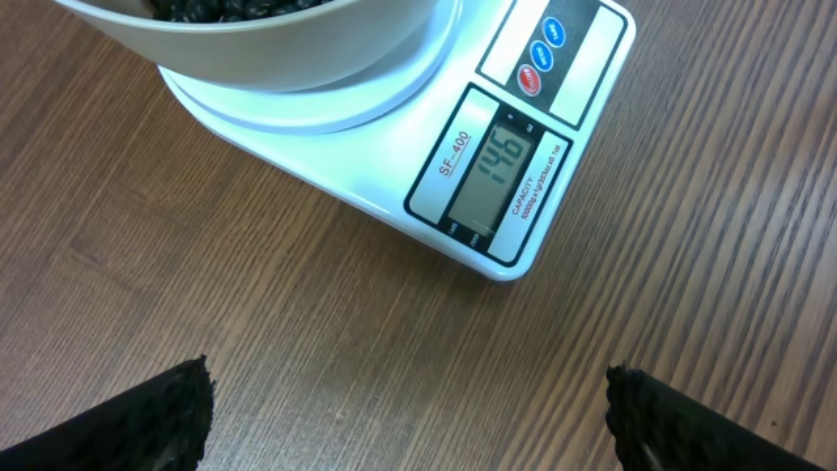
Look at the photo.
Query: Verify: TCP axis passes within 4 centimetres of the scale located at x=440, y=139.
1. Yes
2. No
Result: 1
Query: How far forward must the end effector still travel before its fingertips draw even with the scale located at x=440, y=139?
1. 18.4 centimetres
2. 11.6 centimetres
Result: 2
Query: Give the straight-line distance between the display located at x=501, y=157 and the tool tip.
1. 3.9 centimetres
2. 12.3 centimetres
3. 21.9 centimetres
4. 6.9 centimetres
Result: 2
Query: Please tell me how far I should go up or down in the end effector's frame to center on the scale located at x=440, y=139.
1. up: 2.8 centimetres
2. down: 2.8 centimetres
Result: 1
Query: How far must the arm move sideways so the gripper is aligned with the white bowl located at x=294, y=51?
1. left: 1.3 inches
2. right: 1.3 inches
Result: 1
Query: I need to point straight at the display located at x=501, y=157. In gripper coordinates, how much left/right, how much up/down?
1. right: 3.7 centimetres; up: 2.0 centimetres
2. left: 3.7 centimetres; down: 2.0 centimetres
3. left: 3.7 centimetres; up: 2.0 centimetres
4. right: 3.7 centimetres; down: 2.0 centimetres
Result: 1
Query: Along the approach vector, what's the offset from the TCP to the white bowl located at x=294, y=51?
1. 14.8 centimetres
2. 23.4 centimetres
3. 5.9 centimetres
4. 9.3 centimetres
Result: 3
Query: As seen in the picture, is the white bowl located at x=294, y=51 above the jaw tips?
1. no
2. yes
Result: 2
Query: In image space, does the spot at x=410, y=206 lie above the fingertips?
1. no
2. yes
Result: 2
